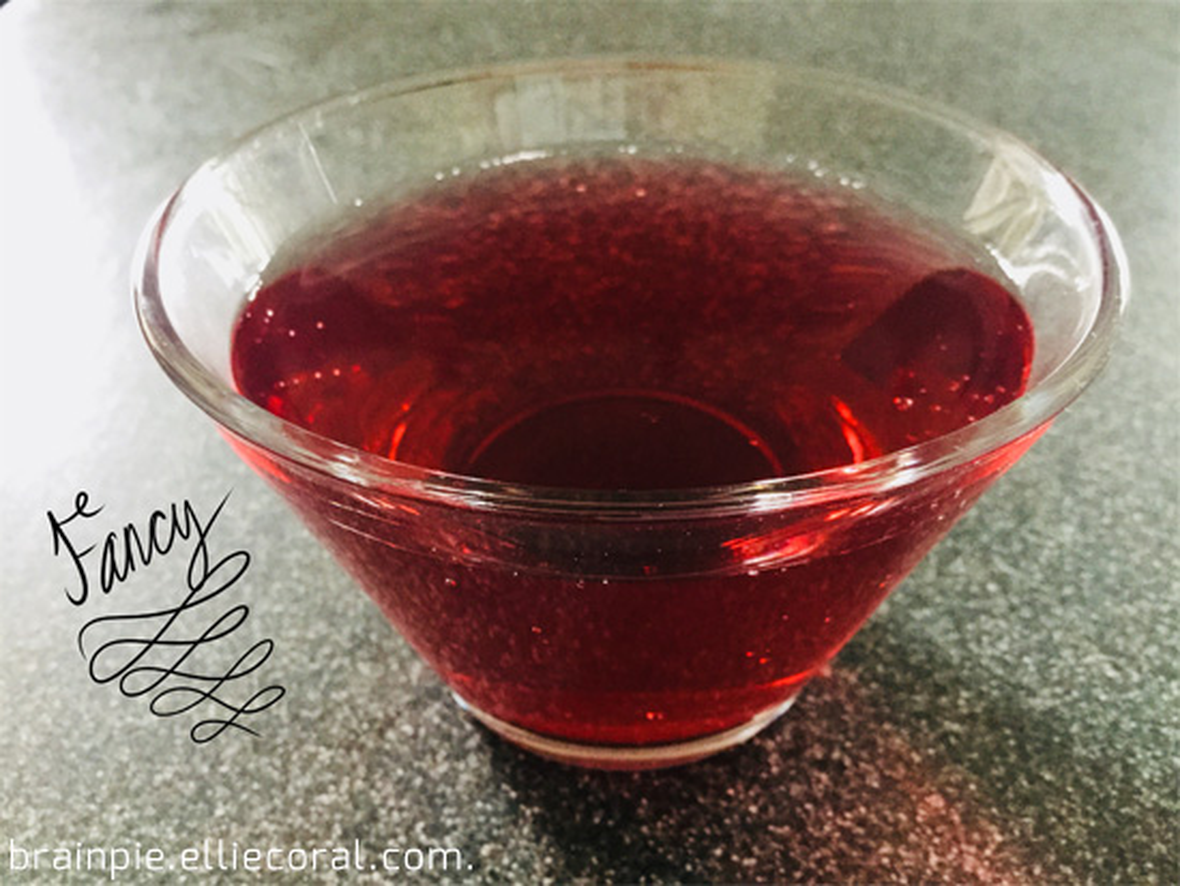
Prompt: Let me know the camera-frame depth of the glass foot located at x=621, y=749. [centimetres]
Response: Roughly 22.8 centimetres.

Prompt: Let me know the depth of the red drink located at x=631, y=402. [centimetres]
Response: Roughly 25.3 centimetres.

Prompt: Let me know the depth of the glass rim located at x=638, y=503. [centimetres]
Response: Roughly 18.2 centimetres.

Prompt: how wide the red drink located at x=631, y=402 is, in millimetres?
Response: Roughly 106 millimetres.

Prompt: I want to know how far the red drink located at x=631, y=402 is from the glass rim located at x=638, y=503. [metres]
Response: Roughly 0.072 metres.

